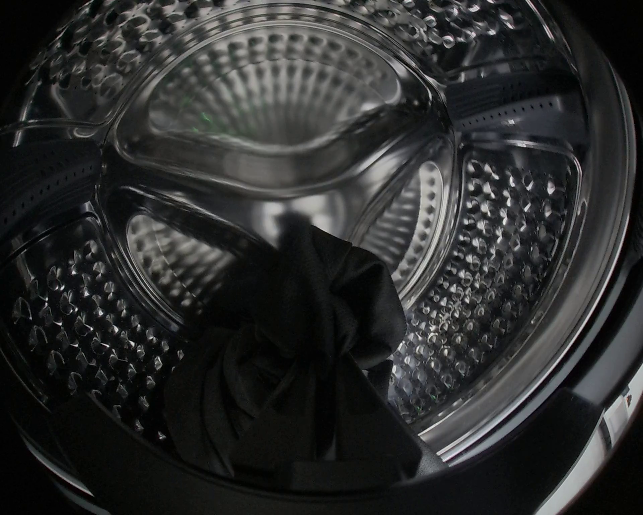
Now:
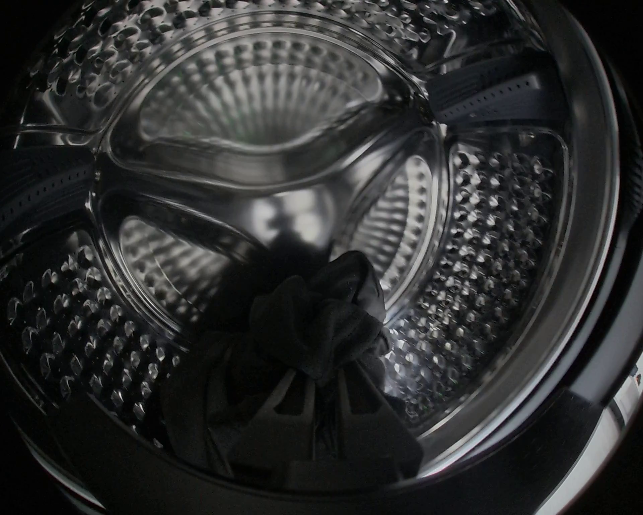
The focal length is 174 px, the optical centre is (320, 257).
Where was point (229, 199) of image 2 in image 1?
[238, 199]
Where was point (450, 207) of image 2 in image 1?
[459, 215]
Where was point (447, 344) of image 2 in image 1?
[444, 350]
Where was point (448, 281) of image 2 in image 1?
[451, 288]
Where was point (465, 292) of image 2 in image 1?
[467, 300]
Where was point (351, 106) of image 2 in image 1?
[368, 109]
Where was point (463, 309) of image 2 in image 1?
[463, 317]
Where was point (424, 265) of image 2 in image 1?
[428, 270]
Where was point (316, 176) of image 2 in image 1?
[330, 181]
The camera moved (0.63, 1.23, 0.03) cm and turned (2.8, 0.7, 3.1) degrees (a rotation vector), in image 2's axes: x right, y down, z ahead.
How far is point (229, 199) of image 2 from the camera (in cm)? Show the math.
In image 1: (238, 199)
Lens distortion: too large to triangulate
Estimated depth ~ 14.9 cm
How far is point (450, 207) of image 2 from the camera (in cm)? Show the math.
In image 1: (459, 215)
Lens distortion: too large to triangulate
Estimated depth ~ 24.1 cm
